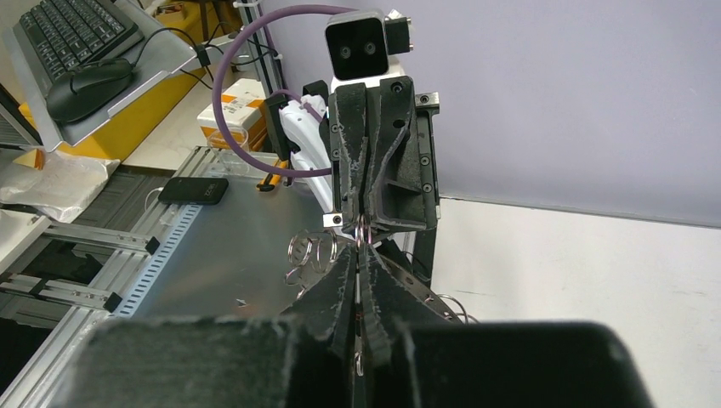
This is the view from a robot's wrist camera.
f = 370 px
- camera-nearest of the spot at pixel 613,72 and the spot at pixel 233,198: spot at pixel 613,72
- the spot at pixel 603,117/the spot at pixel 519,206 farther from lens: spot at pixel 519,206
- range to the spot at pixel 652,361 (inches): 20.7
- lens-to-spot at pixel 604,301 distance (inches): 23.2
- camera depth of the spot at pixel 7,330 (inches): 29.6
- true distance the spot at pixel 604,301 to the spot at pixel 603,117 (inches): 11.9
